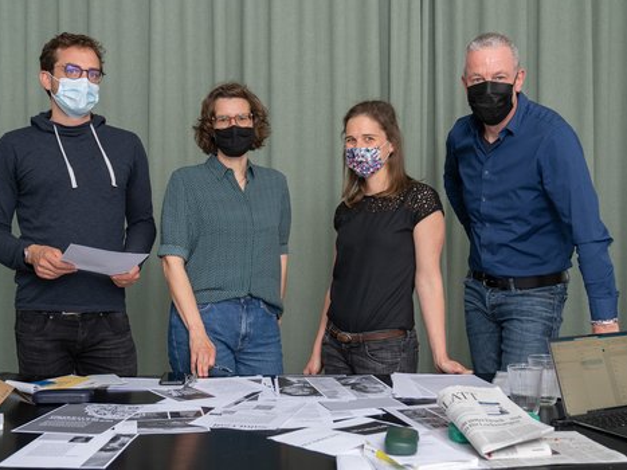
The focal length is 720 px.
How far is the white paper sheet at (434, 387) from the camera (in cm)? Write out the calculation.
Endpoints: (391, 385), (492, 385)
Real size ≈ 25.1 cm
Apparent size = 492 - 391 = 101 px
Depth = focal length * real size / apparent size = 720 * 25.1 / 101 = 178.9 cm
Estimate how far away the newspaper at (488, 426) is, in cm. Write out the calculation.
Endpoints: (437, 395), (552, 430)
Real size ≈ 22.2 cm
Apparent size = sqrt((552 - 437)^2 + (430 - 395)^2) = 120 px
Depth = focal length * real size / apparent size = 720 * 22.2 / 120 = 133.2 cm
